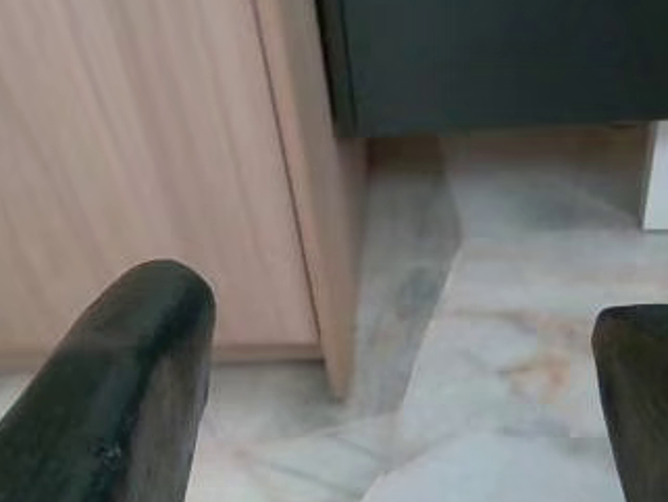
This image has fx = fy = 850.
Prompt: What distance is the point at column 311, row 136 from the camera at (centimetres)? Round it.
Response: It's about 72 centimetres away.

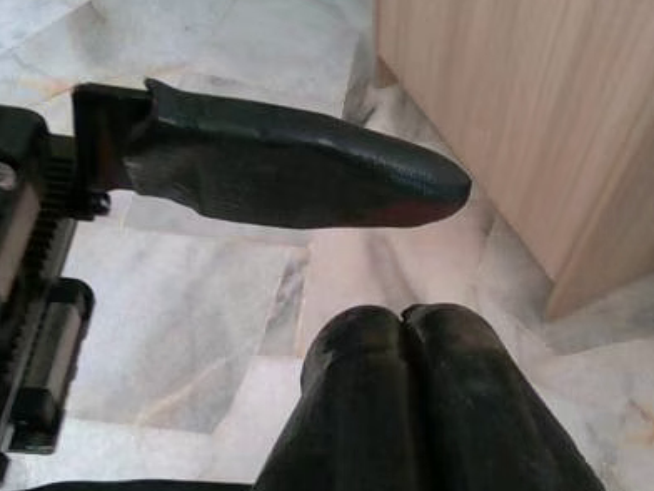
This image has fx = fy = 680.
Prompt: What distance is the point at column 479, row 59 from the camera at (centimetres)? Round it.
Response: It's about 89 centimetres away.

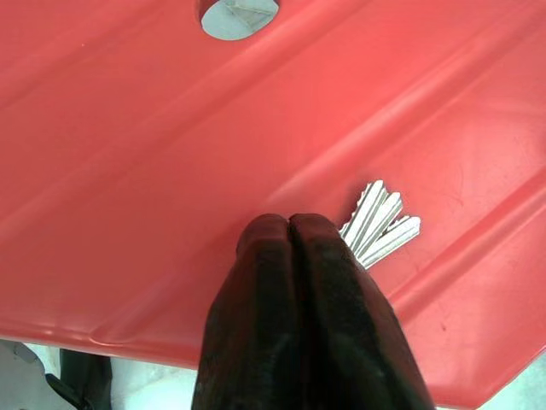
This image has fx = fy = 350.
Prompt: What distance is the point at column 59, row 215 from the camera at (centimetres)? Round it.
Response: It's about 10 centimetres away.

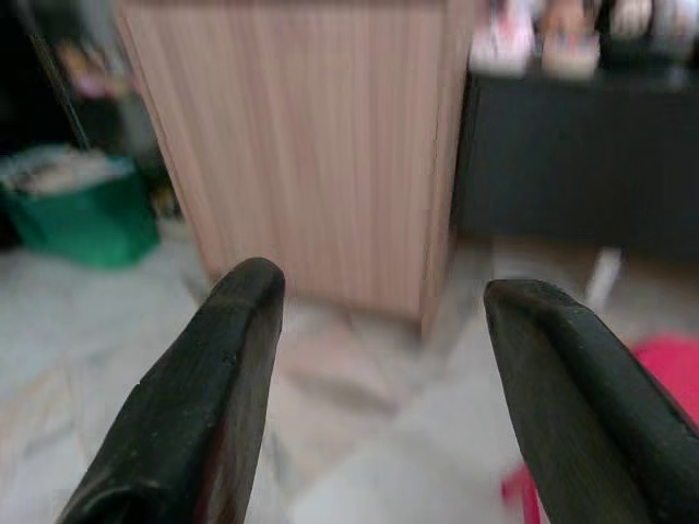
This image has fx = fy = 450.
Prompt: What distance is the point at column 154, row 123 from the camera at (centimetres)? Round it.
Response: It's about 87 centimetres away.

